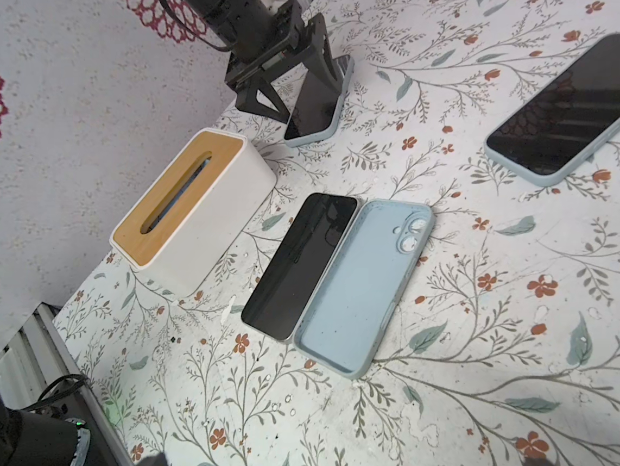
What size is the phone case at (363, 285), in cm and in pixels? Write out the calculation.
Physical size: about 15.4 cm
Opposite edges: (324, 364), (406, 202)
Size in the image = sqrt((406 - 324)^2 + (364 - 202)^2) = 182 px
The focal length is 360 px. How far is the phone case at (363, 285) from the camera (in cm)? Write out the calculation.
Depth = focal length * physical size / size in the image = 360 * 15.4 / 182 = 30.5 cm
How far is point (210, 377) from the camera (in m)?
0.34
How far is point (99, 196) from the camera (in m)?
0.60
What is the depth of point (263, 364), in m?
0.32
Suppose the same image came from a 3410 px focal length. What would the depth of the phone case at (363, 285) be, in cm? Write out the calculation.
Depth = focal length * physical size / size in the image = 3410 * 15.4 / 182 = 288.5 cm
